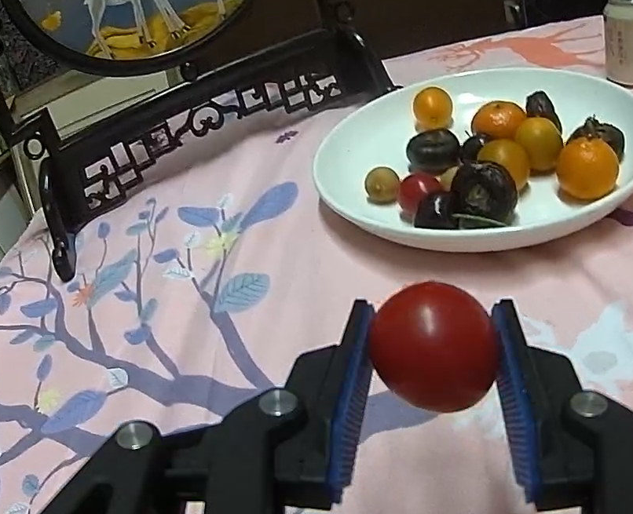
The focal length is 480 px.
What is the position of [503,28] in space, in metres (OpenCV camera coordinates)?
(0.456, -0.577, 1.054)

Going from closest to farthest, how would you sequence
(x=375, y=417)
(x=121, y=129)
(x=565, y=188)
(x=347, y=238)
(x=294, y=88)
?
(x=375, y=417)
(x=565, y=188)
(x=347, y=238)
(x=121, y=129)
(x=294, y=88)

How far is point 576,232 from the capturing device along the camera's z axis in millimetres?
257

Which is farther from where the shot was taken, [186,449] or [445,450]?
[445,450]

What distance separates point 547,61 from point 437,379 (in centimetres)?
51.3

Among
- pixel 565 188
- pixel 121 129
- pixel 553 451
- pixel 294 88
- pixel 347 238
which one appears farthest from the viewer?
pixel 294 88

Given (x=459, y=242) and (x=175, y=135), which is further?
(x=175, y=135)

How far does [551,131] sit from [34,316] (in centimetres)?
44.9

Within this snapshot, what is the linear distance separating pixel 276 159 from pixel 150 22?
0.186 metres

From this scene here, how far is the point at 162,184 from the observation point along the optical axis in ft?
1.587

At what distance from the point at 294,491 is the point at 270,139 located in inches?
18.11

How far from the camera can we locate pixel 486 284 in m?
0.253

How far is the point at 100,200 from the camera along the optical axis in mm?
473

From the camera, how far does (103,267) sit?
1.305 feet

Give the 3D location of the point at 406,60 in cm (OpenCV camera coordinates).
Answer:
(11.3, -26.0, 59.2)

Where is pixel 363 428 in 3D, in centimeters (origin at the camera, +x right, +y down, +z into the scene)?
(1.8, 7.9, 21.1)

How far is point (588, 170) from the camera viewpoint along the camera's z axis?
0.252 meters

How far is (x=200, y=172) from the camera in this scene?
48.6 centimetres

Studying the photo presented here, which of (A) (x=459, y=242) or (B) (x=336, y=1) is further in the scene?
(B) (x=336, y=1)

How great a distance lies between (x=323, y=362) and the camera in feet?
0.333

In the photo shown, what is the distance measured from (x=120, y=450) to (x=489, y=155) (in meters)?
0.276

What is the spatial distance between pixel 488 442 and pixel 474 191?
0.492ft

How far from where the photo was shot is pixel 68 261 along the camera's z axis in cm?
41.0
